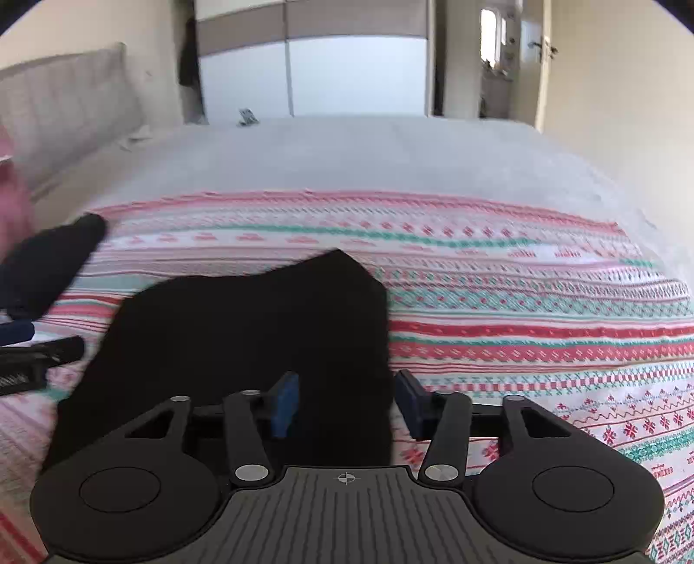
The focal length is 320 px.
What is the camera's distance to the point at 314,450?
0.538ft

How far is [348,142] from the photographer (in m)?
0.769

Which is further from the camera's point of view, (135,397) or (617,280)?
(617,280)

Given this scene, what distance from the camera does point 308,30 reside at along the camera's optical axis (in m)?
1.467

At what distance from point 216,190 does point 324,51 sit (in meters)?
1.702

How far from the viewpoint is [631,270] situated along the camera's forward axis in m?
0.330

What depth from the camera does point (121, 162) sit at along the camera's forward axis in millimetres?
884

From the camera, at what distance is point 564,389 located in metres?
0.212

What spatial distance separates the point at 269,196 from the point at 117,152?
127.1cm

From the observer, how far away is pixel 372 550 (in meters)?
0.041

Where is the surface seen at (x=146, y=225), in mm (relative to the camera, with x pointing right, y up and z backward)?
(-338, 126, -438)

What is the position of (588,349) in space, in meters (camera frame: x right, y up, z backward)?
(0.217, -0.043, -0.241)

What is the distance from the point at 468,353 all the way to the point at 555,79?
6.540 feet

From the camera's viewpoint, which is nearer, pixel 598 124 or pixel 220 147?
pixel 220 147

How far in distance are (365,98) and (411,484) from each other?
2.148 meters

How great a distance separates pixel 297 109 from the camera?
1837mm

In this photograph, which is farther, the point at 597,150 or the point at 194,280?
the point at 597,150

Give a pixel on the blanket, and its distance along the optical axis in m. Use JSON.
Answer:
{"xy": [521, 313], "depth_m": 0.280}
